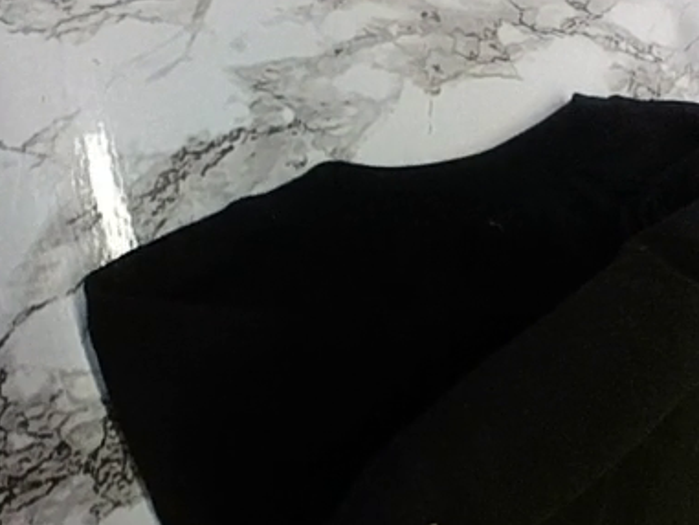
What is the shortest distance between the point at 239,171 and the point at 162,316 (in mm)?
49

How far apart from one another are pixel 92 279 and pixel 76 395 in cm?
3.2

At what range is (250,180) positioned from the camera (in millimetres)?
185

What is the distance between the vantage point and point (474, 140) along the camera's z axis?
222 mm

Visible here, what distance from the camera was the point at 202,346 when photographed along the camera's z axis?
169 mm

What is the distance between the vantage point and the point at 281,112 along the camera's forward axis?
190mm

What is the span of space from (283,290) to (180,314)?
31 millimetres

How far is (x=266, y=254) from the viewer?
180 millimetres

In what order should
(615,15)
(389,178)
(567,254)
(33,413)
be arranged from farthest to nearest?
1. (615,15)
2. (567,254)
3. (389,178)
4. (33,413)

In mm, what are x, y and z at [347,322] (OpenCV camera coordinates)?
(-1, 18, 187)

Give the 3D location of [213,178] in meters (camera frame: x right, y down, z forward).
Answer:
(-0.040, -0.024, 0.180)

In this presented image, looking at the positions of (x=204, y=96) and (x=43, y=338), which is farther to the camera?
(x=204, y=96)

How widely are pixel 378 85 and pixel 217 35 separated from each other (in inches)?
2.28

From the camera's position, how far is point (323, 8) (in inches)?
7.86

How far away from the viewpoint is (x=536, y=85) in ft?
0.784

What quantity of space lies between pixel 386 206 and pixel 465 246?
31mm

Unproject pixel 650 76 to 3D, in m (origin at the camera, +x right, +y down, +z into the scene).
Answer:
(0.150, -0.093, 0.275)

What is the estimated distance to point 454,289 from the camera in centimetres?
20.3

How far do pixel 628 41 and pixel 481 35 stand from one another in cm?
9.8

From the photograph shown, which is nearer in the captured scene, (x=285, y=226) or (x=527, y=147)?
(x=285, y=226)

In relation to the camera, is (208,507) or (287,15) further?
(287,15)

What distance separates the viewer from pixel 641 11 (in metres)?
0.279

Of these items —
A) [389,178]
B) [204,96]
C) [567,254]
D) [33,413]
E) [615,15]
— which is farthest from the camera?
[615,15]
